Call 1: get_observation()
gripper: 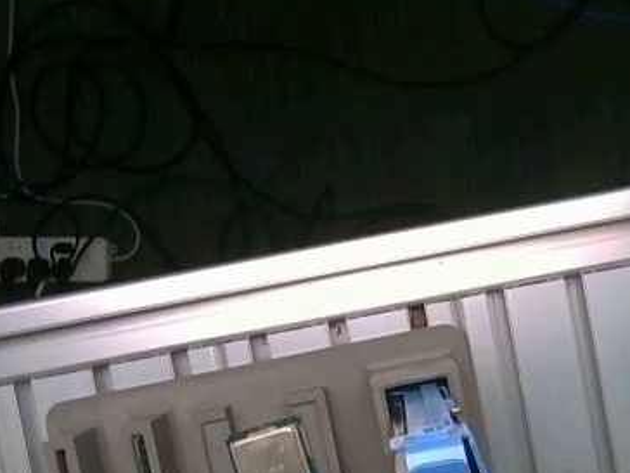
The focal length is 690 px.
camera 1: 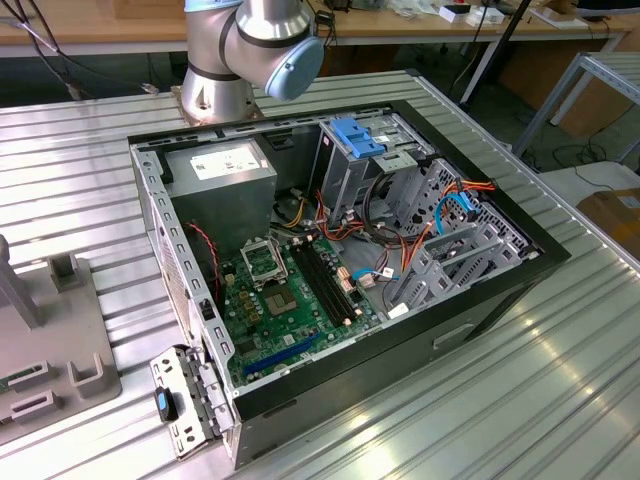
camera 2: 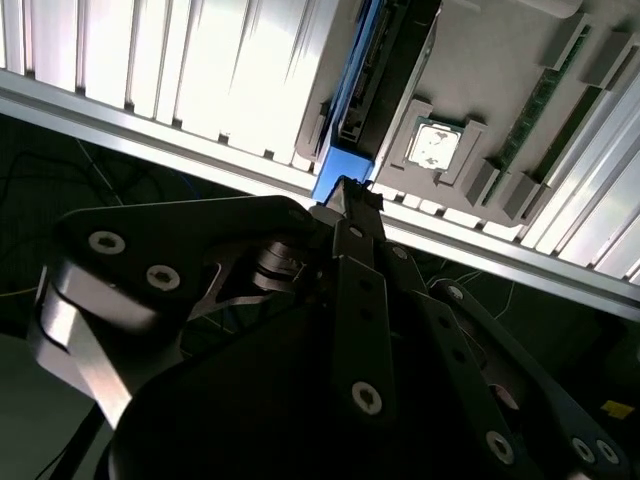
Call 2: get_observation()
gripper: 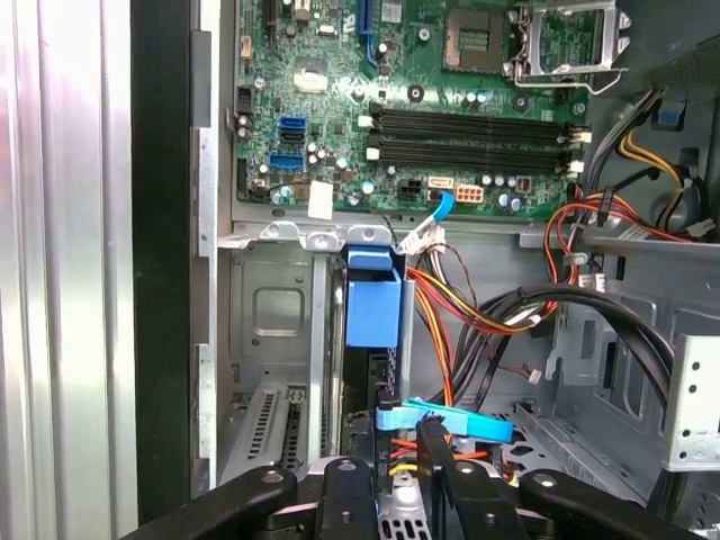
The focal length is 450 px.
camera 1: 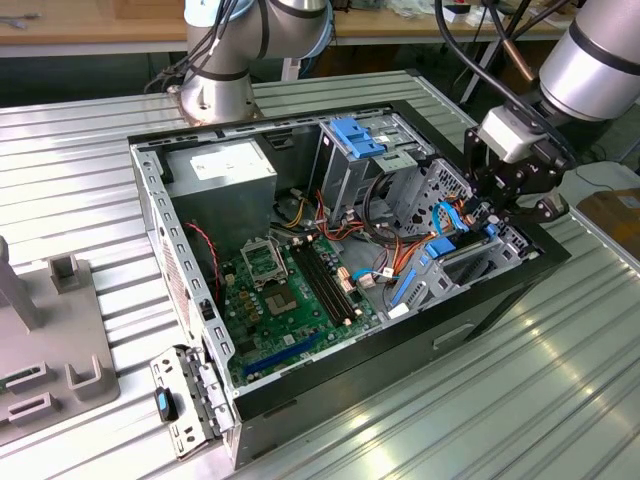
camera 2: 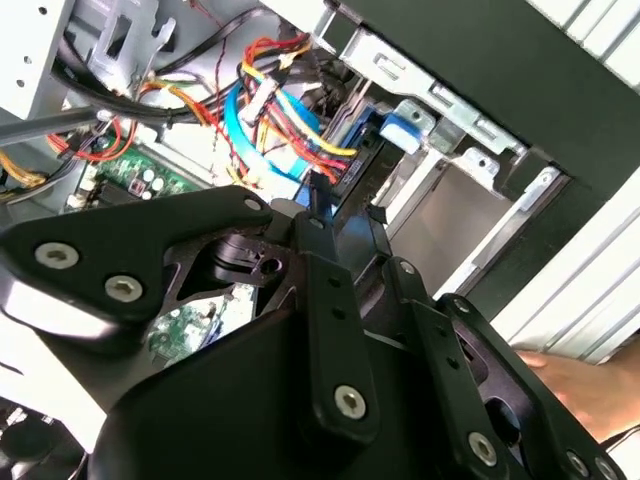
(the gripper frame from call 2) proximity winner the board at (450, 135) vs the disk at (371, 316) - The disk.
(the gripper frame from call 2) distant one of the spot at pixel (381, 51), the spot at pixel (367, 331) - The spot at pixel (381, 51).
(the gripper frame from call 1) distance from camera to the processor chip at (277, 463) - 31.7 cm.
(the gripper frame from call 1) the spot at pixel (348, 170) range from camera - 116.2 cm.
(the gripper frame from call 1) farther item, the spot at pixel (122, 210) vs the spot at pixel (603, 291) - The spot at pixel (122, 210).
